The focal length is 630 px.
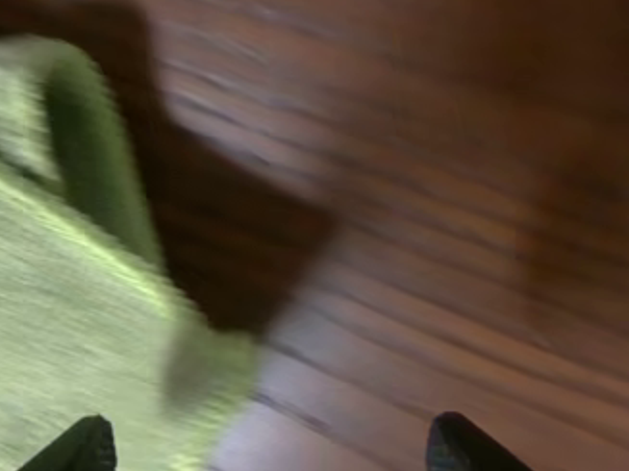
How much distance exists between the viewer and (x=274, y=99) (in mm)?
111

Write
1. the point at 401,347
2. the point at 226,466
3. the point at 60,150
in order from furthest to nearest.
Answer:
1. the point at 226,466
2. the point at 401,347
3. the point at 60,150

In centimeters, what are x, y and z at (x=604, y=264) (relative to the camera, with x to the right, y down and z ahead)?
(4.9, 0.5, 11.0)

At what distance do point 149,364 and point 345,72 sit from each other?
0.199 feet

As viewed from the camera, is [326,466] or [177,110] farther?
[326,466]

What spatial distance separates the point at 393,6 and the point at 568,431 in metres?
0.085

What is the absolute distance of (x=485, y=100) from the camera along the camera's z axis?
104mm

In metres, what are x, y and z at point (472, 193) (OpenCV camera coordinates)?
(0.027, -0.007, 0.110)

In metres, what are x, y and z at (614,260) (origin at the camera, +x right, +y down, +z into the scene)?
(0.050, 0.004, 0.109)

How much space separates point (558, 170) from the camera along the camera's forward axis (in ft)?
0.346

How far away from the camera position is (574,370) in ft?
0.386

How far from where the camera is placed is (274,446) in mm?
138

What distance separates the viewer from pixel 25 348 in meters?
0.114

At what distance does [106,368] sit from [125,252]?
2.3cm

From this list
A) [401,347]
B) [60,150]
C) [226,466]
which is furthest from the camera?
[226,466]

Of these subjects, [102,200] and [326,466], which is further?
[326,466]

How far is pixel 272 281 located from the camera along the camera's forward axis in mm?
124

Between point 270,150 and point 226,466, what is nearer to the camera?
point 270,150

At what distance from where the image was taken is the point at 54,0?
11.2 cm

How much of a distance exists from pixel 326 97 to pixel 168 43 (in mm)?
30

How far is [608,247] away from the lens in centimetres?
10.8

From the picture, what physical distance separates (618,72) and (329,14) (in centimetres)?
4.6

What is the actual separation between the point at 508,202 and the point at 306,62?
0.042 m
